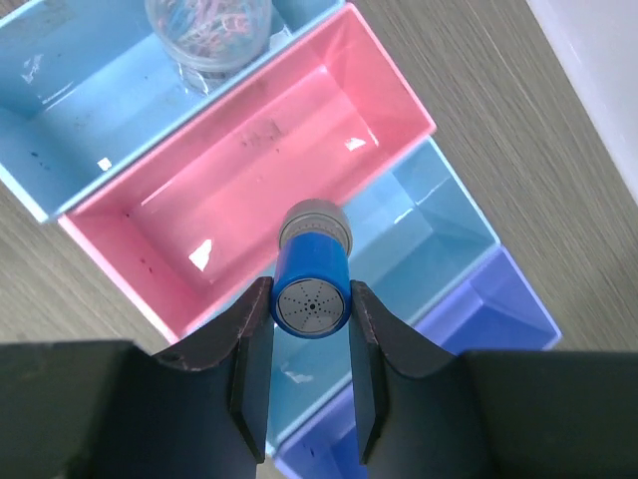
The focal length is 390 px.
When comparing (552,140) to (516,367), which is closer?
(516,367)

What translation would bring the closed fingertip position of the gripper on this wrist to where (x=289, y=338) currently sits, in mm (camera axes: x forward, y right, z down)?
(117, -18, 50)

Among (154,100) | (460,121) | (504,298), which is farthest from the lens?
(460,121)

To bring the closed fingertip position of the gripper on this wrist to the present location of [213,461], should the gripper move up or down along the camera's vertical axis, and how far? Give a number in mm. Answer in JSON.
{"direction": "down", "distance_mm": 21}

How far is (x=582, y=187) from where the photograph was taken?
31.1 centimetres

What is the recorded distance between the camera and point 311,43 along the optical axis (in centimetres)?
19.1

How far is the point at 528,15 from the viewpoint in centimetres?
28.5

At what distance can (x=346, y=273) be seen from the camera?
14.1cm

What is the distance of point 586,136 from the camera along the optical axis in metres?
0.307

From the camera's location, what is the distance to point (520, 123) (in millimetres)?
292

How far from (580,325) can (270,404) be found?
0.266 m

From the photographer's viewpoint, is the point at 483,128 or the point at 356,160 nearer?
the point at 356,160

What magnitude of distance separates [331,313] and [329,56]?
171 mm

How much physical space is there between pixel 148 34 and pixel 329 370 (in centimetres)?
22.2

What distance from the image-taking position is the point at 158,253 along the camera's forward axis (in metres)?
0.241

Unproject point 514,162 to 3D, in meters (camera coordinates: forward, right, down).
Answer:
(0.295, 0.148, -0.058)

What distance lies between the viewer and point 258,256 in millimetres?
219

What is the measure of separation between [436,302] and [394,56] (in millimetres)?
169

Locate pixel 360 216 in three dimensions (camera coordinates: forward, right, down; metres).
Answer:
(0.265, 0.027, -0.016)

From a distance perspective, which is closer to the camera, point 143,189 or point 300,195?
point 143,189

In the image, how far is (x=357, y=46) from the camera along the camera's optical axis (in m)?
0.201

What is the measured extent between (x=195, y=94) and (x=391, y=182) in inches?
5.39

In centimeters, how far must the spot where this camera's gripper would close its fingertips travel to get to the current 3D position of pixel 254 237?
11.3

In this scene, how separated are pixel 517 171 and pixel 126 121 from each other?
0.275 meters

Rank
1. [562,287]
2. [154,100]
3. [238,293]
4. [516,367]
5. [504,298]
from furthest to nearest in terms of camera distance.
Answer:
[562,287]
[504,298]
[154,100]
[238,293]
[516,367]

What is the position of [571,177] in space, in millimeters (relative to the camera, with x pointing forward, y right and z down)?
(307, 200, -49)

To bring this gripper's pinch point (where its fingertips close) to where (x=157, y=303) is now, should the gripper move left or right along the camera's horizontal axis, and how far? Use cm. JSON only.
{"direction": "left", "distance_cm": 7.4}
